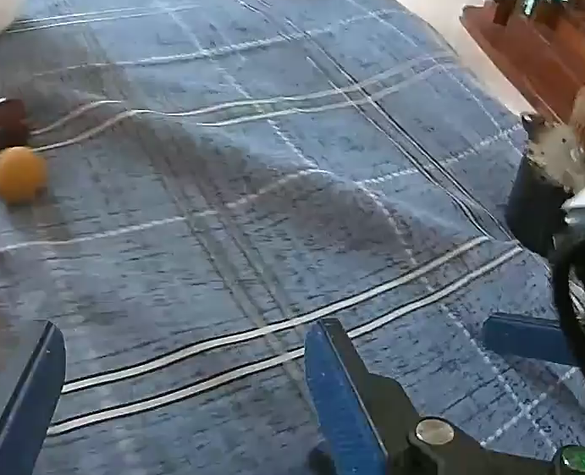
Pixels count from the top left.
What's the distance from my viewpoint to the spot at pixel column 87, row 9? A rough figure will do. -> Roughly 29 centimetres.
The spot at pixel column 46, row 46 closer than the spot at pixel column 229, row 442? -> No.
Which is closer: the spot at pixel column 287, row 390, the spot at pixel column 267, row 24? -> The spot at pixel column 287, row 390.
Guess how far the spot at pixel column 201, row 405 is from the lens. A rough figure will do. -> Roughly 17 centimetres.
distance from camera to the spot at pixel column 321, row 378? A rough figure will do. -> Roughly 11 centimetres.
